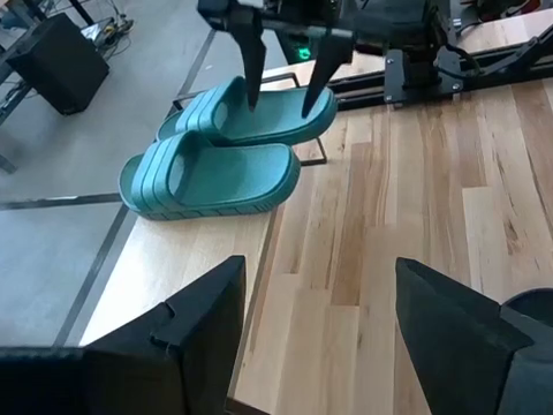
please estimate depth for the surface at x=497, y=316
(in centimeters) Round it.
Around 7 centimeters
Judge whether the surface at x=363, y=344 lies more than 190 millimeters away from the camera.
Yes
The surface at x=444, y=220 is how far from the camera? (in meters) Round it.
Around 0.50 meters
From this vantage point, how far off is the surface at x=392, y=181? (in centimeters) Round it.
Around 57 centimeters
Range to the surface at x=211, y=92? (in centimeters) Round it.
Around 52 centimeters
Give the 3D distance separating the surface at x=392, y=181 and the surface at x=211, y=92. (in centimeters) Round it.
Around 30 centimeters
